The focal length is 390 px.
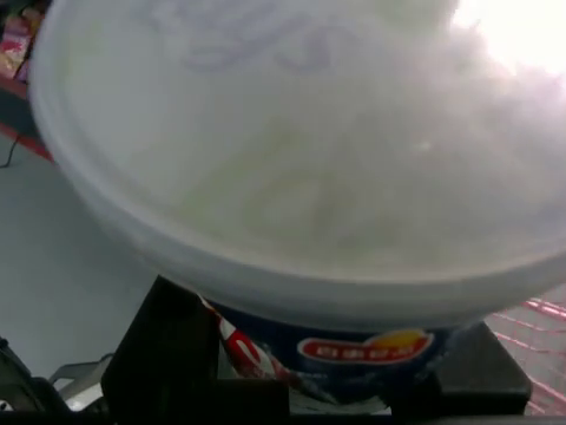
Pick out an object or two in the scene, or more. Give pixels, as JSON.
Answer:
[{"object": "white lid", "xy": [333, 154]}]

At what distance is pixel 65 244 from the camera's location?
4.357 ft

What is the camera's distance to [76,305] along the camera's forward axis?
1253mm

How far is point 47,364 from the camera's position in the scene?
117.1 centimetres

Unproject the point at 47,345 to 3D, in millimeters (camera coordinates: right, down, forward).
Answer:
(-761, 429, 1204)

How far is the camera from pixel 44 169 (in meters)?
1.427

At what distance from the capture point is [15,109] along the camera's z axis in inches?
55.20

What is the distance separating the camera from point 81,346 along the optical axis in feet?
3.928

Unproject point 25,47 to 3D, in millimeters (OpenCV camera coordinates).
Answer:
(-667, -426, 961)

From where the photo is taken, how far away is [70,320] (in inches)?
48.73

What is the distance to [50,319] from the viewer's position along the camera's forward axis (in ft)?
4.081
